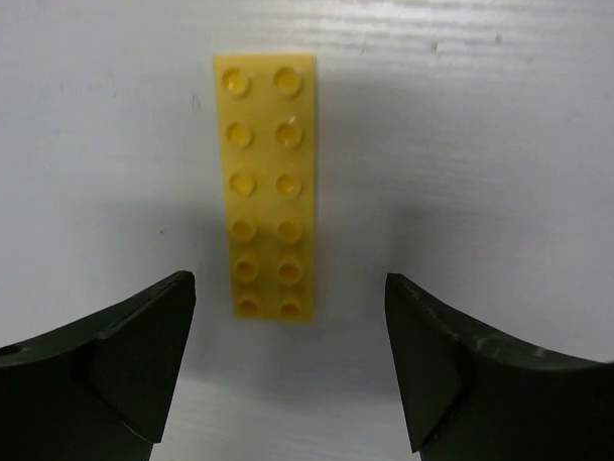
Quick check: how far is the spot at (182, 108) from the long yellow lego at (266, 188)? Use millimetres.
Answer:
Somewhere around 41 mm.
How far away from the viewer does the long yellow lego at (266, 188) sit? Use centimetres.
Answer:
Depth: 13.6 cm.
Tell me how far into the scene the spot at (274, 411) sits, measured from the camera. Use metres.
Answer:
0.183 m, roughly.
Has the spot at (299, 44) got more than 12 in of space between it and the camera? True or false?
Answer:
false
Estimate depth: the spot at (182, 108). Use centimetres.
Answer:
That's 13.8 cm.
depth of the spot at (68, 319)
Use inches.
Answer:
7.1 in.
